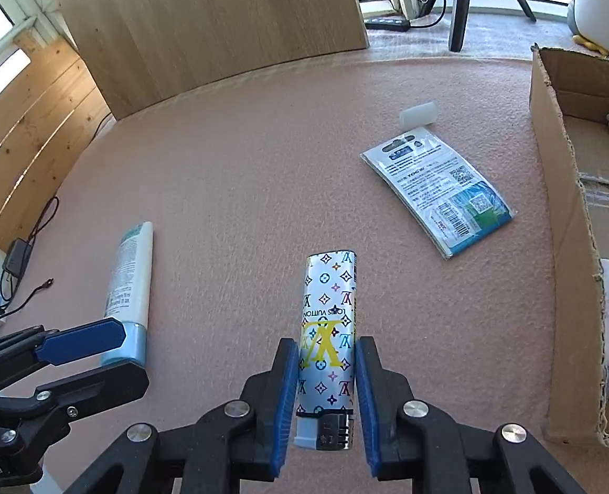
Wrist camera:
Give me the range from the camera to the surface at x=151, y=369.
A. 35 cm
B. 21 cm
B
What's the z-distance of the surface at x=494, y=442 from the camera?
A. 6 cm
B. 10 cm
A
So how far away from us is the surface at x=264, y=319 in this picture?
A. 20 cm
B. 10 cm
A
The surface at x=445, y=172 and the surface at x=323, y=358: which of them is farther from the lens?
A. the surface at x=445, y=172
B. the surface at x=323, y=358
A
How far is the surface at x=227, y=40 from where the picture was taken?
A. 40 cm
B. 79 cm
A
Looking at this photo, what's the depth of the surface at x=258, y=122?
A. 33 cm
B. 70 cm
A
